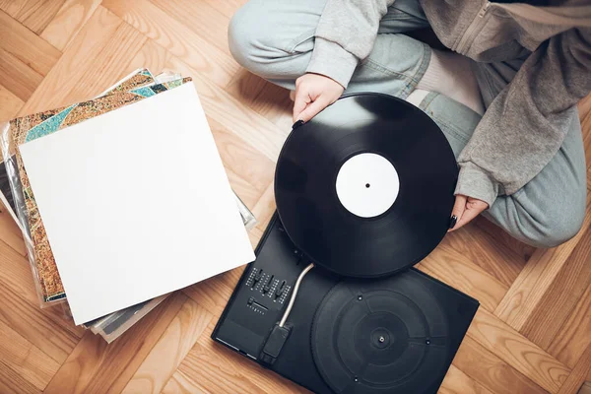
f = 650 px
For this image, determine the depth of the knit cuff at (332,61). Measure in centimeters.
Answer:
105.6
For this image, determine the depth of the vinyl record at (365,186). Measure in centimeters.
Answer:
104.9
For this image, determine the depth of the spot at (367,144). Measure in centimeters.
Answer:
105.2
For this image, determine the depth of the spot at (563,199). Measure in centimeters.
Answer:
108.2
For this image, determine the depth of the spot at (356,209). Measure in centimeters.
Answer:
105.0
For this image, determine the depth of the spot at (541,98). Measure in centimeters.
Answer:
101.9
